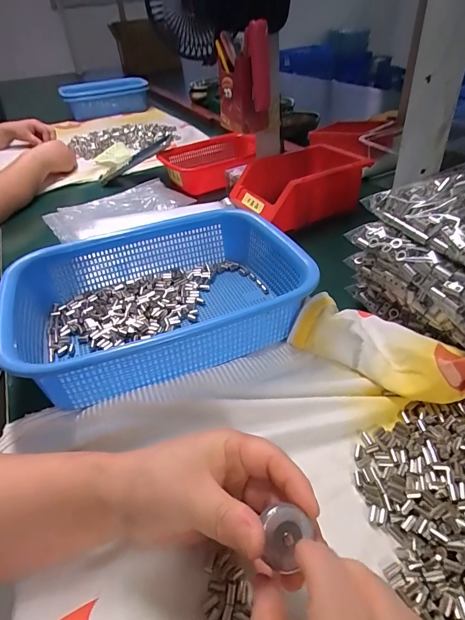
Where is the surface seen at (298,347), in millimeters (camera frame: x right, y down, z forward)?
(64, 37, 373)

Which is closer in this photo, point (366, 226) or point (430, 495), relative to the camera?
point (430, 495)

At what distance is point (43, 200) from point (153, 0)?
41.2 centimetres

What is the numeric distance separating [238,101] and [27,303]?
40.8cm

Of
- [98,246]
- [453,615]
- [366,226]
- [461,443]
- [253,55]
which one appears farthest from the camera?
[253,55]

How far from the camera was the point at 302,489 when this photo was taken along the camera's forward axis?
200mm

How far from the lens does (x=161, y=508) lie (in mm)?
212

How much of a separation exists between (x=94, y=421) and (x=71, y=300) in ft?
0.586

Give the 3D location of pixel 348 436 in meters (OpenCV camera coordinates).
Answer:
(0.093, 0.101, 0.306)

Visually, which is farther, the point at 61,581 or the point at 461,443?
the point at 461,443

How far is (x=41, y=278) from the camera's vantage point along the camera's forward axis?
0.422 meters

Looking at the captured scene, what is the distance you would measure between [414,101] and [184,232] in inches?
10.76

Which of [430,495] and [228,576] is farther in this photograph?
[430,495]

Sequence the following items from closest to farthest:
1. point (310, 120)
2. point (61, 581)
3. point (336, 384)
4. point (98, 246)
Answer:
point (61, 581) < point (336, 384) < point (98, 246) < point (310, 120)

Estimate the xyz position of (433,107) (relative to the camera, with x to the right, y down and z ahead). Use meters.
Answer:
(0.183, -0.185, 0.347)

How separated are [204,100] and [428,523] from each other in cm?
132.9

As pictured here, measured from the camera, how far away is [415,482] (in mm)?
270

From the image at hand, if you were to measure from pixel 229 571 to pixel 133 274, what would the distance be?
13.14 inches

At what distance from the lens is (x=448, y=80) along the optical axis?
1.084ft

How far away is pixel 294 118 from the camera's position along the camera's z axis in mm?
935

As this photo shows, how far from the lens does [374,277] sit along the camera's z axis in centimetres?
38.1

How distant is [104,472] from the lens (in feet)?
0.757

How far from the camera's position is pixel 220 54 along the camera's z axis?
55.2 cm
